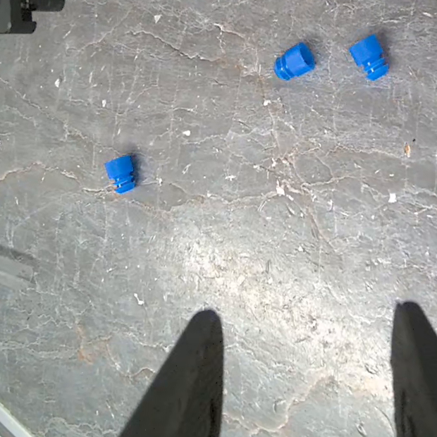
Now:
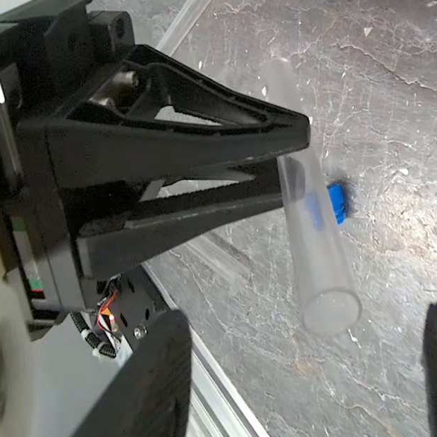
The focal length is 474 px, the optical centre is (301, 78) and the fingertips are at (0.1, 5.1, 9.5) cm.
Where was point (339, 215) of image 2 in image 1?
[128, 184]
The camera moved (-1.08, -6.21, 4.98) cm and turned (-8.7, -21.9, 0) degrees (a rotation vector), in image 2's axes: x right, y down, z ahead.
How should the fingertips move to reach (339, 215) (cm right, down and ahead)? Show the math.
Same point in image 1: (128, 184)
Lens distortion: small
Corrected for the turn = (128, 184) rotated by (8.7, 21.9, 0) degrees = (318, 106)
Disparity in y = 106 - 215 = -109 px
Pixels from centre = 106 - 78 = 28 px
Depth = (focal length * move down - pixels from centre * move ahead) / disparity = (474 * (-6.21) - 28 * 4.98) / (-109) = (-2943.54 - 139.44) / (-109) = -3082.98 / (-109) = 28.3 cm
Right of the camera ~ 2.3 cm
Down from the camera ~ 7.6 cm
From the fingertips = (right, down, depth) - fingertips = (2.3, 7.6, 28.3) - (0.1, 5.1, 9.5) = (2.2, 2.5, 18.8) cm
Between the fingers? no
